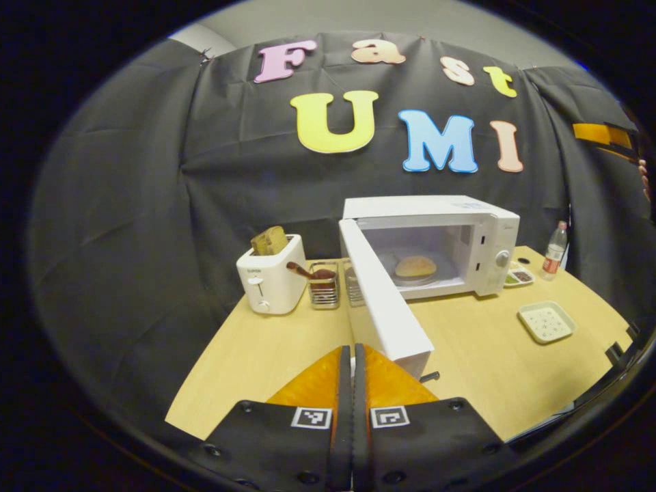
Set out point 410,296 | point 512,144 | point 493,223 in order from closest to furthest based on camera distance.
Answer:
point 493,223 < point 410,296 < point 512,144

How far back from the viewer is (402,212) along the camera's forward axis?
435mm

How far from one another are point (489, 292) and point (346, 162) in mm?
707

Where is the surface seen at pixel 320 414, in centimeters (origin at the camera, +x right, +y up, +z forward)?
(-0.6, -7.5, 6.2)

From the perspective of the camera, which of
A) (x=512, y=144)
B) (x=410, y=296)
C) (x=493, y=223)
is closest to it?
(x=493, y=223)

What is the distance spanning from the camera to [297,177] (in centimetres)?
78.5

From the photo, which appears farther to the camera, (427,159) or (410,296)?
(427,159)

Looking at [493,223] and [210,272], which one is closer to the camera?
[493,223]

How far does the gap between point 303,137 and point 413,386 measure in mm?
871

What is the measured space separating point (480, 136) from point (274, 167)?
2.954 feet

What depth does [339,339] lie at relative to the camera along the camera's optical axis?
1.486 feet

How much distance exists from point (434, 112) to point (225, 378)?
1.188m

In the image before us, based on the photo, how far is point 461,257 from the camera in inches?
20.53

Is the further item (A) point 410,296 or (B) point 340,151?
(B) point 340,151

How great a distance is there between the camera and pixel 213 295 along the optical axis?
3.035 feet

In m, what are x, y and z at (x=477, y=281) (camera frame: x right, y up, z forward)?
(0.407, -0.109, 0.487)

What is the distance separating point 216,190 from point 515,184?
53.78 inches

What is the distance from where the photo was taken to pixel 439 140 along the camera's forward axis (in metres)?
0.713

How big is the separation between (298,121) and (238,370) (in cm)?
91.3

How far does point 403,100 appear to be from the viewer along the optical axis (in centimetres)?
65.9

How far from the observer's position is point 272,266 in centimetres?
49.4

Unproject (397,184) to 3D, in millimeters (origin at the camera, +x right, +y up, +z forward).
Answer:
(271, 279, 805)

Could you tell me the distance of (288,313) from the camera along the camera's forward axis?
569 mm
